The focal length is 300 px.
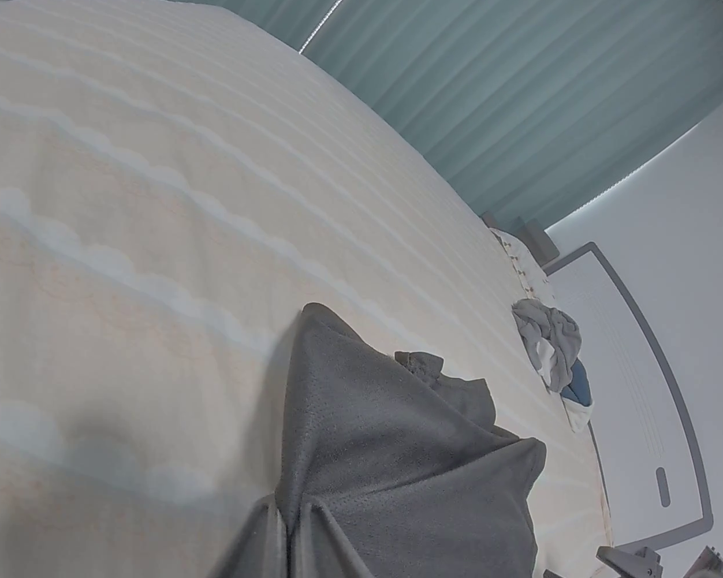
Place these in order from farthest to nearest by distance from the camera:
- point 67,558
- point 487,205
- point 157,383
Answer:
point 487,205
point 157,383
point 67,558

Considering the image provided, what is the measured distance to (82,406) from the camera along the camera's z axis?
0.07m

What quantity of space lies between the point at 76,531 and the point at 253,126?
333mm

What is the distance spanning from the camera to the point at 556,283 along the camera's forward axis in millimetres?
1626

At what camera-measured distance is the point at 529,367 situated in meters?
0.61

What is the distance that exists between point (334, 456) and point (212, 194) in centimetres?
16.9

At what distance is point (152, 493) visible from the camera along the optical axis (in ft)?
0.22

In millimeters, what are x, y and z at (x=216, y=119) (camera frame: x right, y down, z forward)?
(-120, -159, 237)

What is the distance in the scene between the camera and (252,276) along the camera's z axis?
0.16m

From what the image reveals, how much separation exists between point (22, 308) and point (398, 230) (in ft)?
1.23

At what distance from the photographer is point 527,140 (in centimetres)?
152.3

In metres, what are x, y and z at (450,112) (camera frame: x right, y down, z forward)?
(0.466, -0.870, 1.429)

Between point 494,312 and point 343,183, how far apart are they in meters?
0.39

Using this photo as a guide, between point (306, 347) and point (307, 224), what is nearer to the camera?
point (306, 347)

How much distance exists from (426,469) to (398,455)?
0.03m

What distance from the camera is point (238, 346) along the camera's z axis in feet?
0.43

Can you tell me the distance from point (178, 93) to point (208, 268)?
0.21m

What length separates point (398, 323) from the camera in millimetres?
257

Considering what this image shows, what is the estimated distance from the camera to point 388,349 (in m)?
0.23

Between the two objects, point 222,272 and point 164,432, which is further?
point 222,272

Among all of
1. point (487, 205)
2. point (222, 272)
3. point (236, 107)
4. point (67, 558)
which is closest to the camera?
point (67, 558)

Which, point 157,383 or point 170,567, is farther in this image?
point 157,383

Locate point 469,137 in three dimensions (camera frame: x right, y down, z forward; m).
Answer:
(0.577, -0.786, 1.526)
